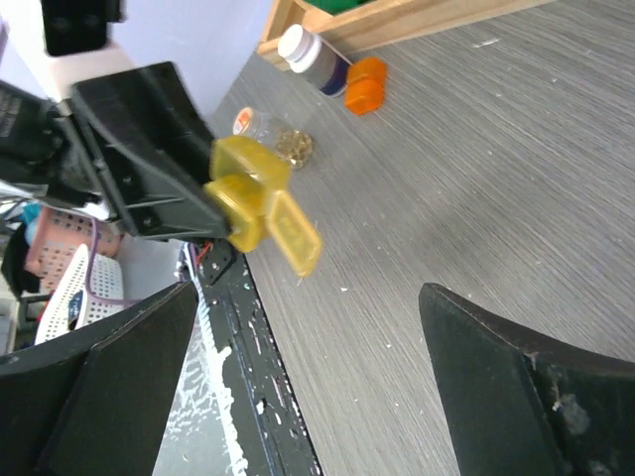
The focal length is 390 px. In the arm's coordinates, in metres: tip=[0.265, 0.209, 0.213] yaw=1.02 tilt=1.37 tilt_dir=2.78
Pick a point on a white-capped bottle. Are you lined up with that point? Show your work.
White-capped bottle: at (312, 59)
Where the gripper would land if lowered vertically: (497, 349)
Error right in the picture ≈ -0.117 m
Error up in the picture ≈ 0.326 m
Picture right, in the arm's axes = (cos(yaw), sin(yaw)) = (cos(1.02), sin(1.02)) = (0.523, 0.852)
Picture up, in the arm's axes = (-sin(yaw), cos(yaw)) = (-0.852, 0.523)
Move = error right · picture right + error up · picture up = -0.117 · (0.523, 0.852) + 0.326 · (-0.852, 0.523) = (-0.339, 0.071) m
Goal = tip + move = (0.265, 0.209) + (-0.339, 0.071) = (-0.074, 0.280) m
Length of the move = √((-0.339)² + 0.071²) = 0.346 m
Lined up (within 0.02 m)? 0.346 ≥ 0.02, so no
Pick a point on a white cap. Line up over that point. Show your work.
White cap: at (294, 44)
Where the gripper would land if lowered vertically: (497, 349)
Error right in the picture ≈ -0.123 m
Error up in the picture ≈ 0.336 m
Picture right, in the arm's axes = (cos(yaw), sin(yaw)) = (cos(1.02), sin(1.02)) = (0.523, 0.852)
Picture up, in the arm's axes = (-sin(yaw), cos(yaw)) = (-0.852, 0.523)
Move = error right · picture right + error up · picture up = -0.123 · (0.523, 0.852) + 0.336 · (-0.852, 0.523) = (-0.351, 0.071) m
Goal = tip + move = (0.265, 0.209) + (-0.351, 0.071) = (-0.086, 0.280) m
Length of the move = √((-0.351)² + 0.071²) = 0.358 m
Lined up before moving (within 0.02 m)? 0.358 ≥ 0.02, so no
